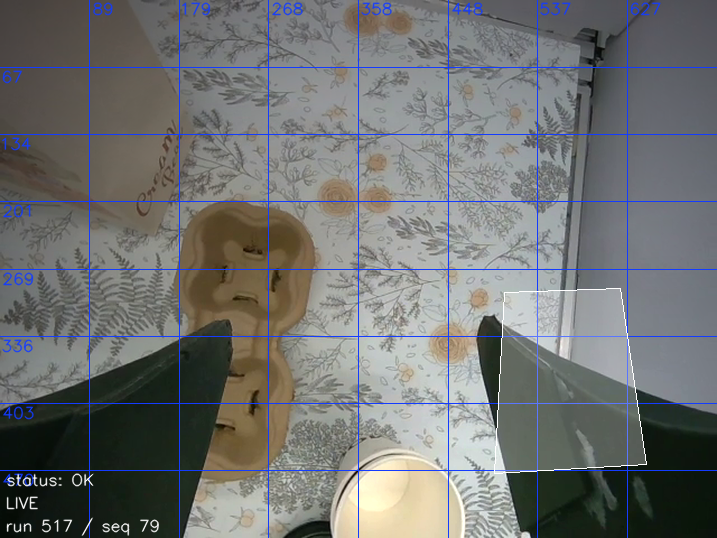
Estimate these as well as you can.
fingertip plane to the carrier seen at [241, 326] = 0.11 metres
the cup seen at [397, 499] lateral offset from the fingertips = Right: 0.03 metres
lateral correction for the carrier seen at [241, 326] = Left: 0.09 metres
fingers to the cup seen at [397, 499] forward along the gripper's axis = 0.01 metres
